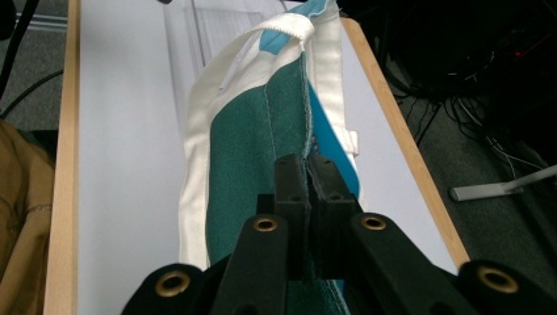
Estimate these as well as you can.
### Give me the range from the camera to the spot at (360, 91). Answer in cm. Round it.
About 57 cm

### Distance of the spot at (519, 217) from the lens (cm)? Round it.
About 151 cm

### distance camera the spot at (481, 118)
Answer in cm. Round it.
About 173 cm

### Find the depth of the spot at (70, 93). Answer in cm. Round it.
About 41 cm

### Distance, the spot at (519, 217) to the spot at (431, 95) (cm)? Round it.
About 80 cm

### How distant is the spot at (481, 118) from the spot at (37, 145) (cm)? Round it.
About 208 cm

